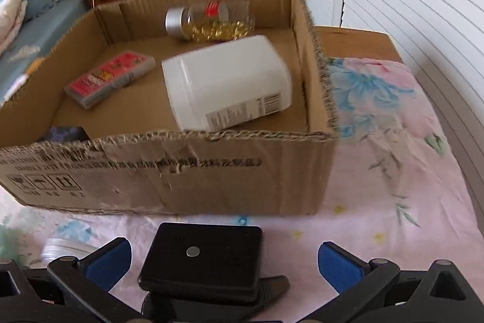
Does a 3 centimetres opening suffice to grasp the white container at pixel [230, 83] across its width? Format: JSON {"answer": false}
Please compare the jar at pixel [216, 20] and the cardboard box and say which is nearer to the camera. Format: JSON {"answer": "cardboard box"}
